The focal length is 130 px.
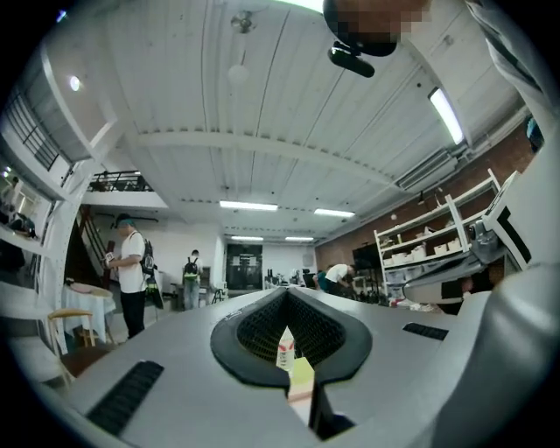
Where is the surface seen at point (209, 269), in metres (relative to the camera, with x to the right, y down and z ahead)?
(-2.312, 1.442, 3.636)

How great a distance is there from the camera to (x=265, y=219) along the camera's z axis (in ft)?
14.477

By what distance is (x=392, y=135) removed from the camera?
5.080 ft

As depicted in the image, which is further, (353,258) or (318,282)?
(353,258)

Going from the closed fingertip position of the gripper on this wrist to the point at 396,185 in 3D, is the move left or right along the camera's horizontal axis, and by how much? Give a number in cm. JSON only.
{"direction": "right", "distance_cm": 258.7}

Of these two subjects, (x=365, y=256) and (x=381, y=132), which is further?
(x=365, y=256)

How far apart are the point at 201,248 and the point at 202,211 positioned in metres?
1.198

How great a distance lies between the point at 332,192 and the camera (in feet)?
10.192

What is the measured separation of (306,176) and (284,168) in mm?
501

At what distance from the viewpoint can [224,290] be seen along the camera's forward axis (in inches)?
153.86

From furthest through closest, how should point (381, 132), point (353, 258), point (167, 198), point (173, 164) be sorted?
point (353, 258) → point (167, 198) → point (173, 164) → point (381, 132)

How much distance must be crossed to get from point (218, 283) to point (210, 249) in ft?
3.866

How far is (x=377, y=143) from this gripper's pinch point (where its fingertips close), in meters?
2.644

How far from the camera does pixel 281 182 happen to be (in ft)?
8.921

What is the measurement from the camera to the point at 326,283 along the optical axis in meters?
3.090

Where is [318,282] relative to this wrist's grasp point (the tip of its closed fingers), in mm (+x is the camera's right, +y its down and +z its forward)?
(920, 1549, 3247)

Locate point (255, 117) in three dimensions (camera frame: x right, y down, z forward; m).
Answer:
(-0.373, -1.372, 1.430)

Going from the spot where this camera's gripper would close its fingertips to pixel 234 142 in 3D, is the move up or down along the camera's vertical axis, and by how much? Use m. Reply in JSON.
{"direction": "up", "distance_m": 1.161}

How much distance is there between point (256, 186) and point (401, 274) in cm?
391.8

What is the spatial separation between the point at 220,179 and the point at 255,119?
57.15 inches

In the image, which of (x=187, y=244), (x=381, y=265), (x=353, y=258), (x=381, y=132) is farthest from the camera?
(x=353, y=258)

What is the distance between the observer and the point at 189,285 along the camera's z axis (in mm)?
2716

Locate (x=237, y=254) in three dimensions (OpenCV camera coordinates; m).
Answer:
(-2.077, 1.369, 5.574)

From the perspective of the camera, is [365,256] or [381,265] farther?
[365,256]

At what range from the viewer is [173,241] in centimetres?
352.9

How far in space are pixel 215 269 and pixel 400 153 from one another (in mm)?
5628

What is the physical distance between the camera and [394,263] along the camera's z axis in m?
2.593
